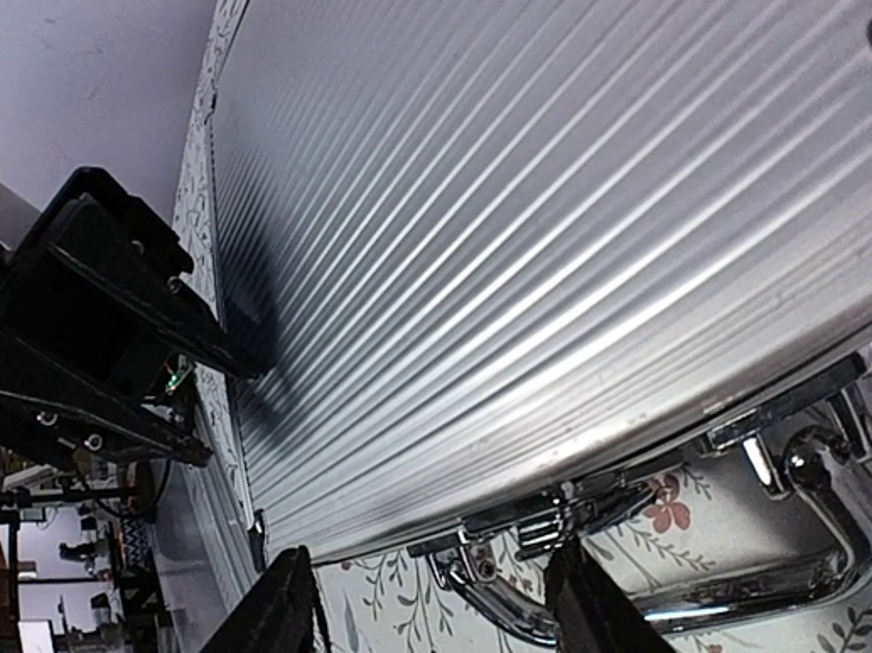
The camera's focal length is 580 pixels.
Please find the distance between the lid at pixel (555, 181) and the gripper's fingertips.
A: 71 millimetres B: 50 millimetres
A
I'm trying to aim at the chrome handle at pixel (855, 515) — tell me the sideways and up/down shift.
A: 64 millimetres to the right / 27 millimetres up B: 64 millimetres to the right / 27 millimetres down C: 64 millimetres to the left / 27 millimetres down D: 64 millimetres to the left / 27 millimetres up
A
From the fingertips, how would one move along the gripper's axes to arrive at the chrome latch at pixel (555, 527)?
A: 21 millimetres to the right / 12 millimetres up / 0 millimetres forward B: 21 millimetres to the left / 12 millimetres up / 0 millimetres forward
A
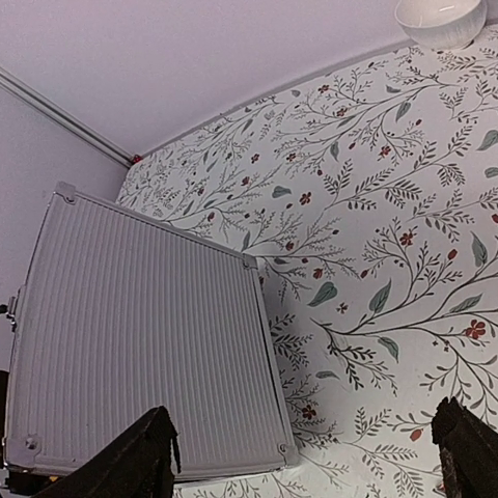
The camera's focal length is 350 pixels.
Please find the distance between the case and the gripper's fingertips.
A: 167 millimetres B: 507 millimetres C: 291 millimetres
A
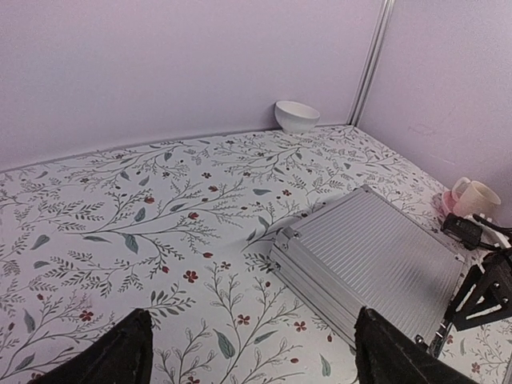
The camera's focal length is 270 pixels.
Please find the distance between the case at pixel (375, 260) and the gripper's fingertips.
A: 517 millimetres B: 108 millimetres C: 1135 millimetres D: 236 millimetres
D
